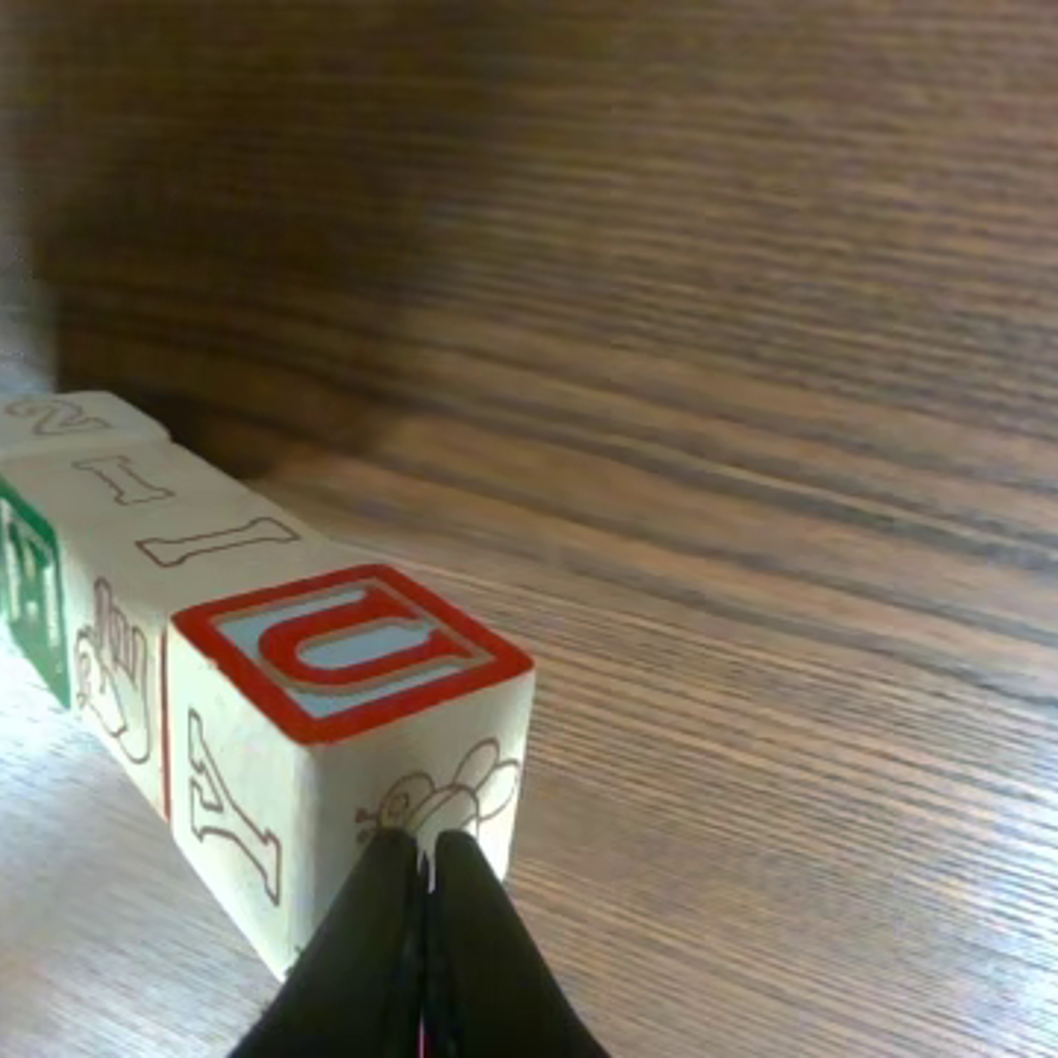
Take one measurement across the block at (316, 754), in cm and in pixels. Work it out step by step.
Actual size ≈ 4.6 cm
Opposite edges: (171, 821), (526, 658)
Apparent size = √((526 - 171)² + (821 - 658)²) = 391 px
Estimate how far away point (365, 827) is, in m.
0.093
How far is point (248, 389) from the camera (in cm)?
17.4
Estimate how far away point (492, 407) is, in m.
0.155
